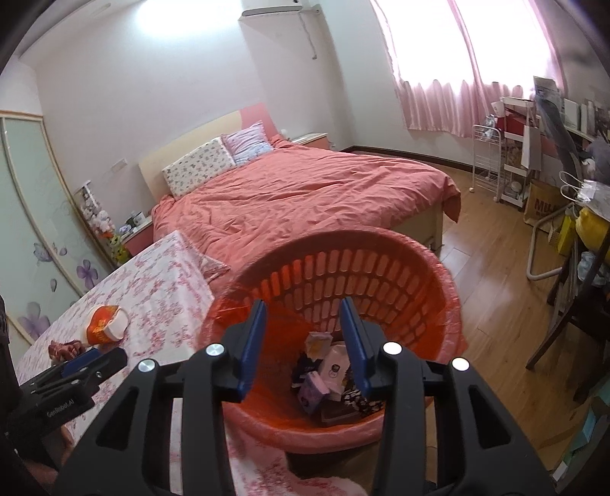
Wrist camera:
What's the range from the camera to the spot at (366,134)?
107.7 inches
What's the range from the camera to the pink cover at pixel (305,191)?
45.4 inches
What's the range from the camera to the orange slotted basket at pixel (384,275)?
12.5 inches
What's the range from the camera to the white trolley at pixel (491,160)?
57.3 inches
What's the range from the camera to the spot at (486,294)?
34.0 inches
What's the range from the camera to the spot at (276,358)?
13.8 inches
